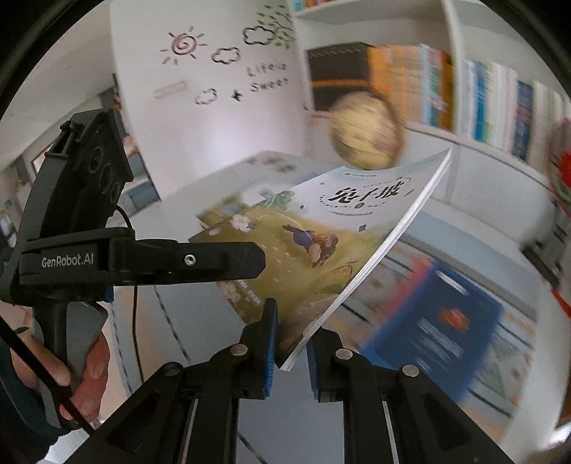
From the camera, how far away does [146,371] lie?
0.826ft

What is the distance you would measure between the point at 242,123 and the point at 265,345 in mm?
1886

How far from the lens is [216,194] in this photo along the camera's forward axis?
65.9 cm

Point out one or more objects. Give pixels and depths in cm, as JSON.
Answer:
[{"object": "dark blue book", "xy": [439, 314], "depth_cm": 25.2}]

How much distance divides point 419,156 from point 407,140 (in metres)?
0.053

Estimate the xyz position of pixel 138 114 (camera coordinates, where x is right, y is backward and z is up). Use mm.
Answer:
(-1007, -1002, 929)

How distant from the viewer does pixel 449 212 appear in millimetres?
426

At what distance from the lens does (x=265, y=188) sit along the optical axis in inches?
20.19

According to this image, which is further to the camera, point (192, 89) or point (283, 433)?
point (192, 89)

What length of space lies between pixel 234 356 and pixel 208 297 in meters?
0.302

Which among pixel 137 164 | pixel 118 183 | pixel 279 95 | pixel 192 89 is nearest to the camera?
pixel 118 183

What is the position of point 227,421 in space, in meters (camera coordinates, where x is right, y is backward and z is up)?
(-0.017, -0.047, -0.048)

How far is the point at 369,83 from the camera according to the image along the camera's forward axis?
1.498 feet

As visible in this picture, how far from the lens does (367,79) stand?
1.472 feet

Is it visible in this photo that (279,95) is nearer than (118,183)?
No

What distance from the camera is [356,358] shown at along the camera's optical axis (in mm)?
75

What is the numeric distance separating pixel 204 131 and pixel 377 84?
137.3cm

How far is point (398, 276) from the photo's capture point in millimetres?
323
